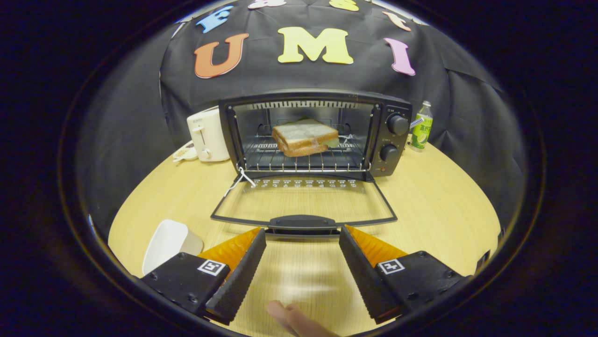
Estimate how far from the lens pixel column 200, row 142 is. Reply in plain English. Pixel column 200, row 142 sits about 31.0 cm away.
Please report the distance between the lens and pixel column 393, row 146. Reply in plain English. 22.6 cm or so.
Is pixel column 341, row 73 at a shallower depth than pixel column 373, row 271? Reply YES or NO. NO
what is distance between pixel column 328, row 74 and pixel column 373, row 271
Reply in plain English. About 70.1 cm, straight-line.
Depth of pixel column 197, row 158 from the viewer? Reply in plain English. It's about 38.9 cm away.
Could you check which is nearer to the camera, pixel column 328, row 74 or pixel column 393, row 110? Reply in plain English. Pixel column 393, row 110, I think.
